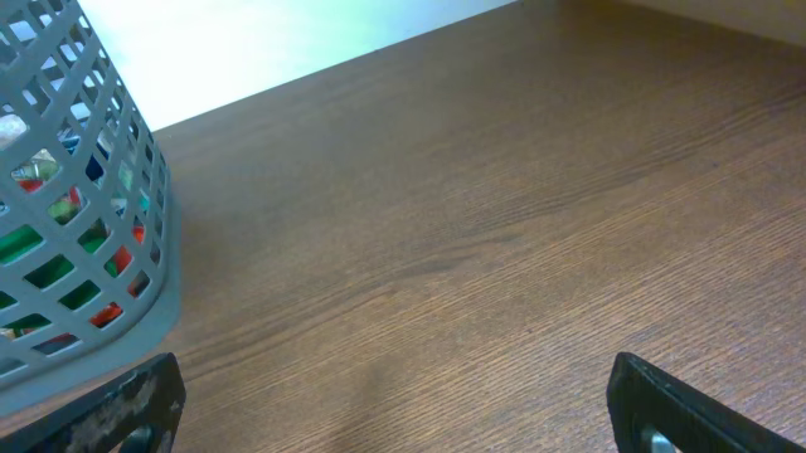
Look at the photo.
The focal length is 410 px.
Is the basket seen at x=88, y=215 at a distance of less than 40 cm from the tips of the gripper fingers? Yes.
